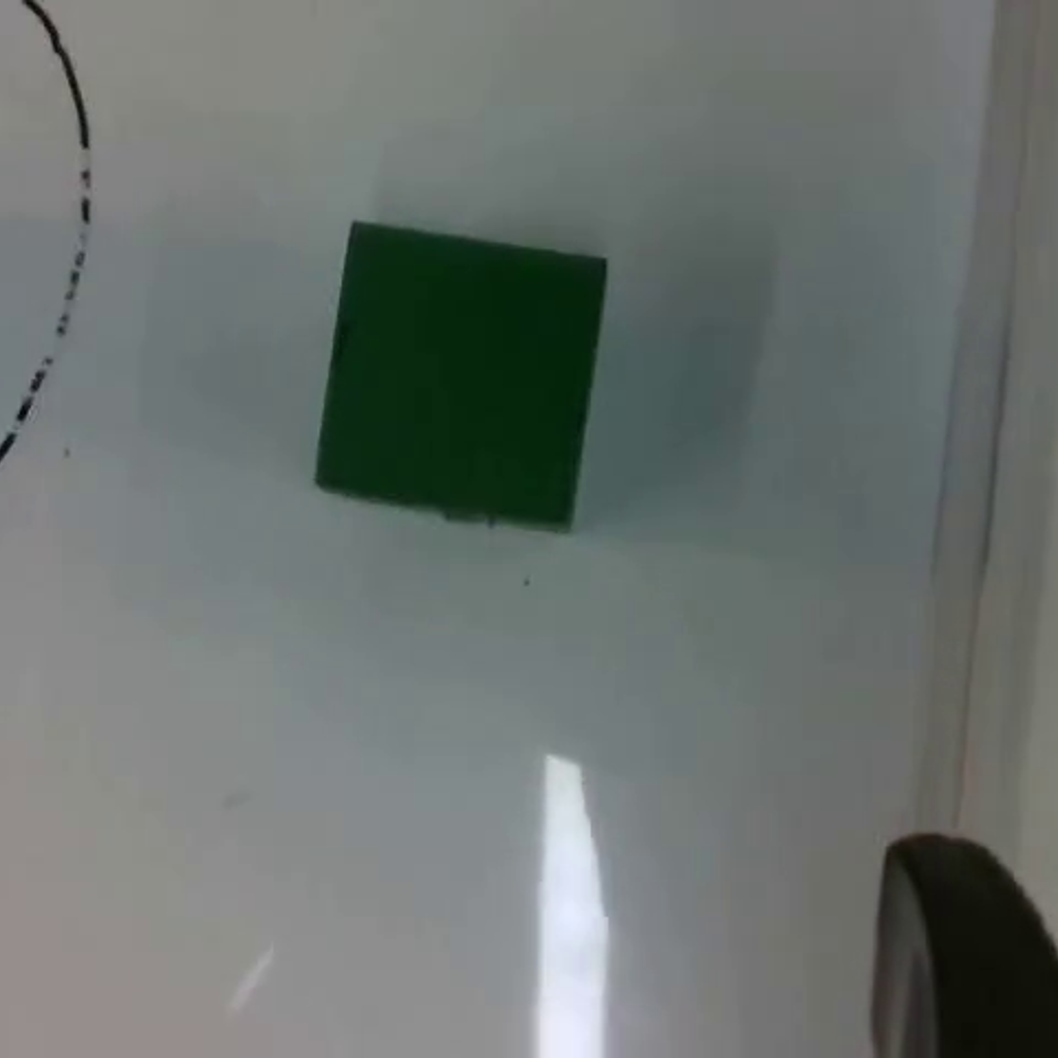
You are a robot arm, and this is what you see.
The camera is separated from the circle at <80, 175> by 303 mm.
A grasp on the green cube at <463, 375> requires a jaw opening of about 48 mm.
